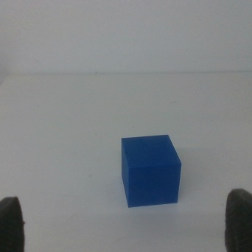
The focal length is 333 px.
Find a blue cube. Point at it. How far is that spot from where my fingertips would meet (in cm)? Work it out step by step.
Where the fingertips would meet: at (127, 219), depth: about 11.9 cm
Blue cube: at (150, 169), depth: about 30.8 cm
Ahead = object depth - fingertip depth = 30.8 - 11.9 = 18.9 cm
Right of the fingertips: about 2.8 cm
Down from the fingertips: about 0.2 cm
Straight-line distance = sqrt(ahead^2 + right^2 + down^2) = sqrt(18.9^2 + 2.8^2 + 0.2^2) = 19.1 cm
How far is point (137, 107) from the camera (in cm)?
52.5
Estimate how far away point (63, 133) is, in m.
0.460
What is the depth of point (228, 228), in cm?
11.6
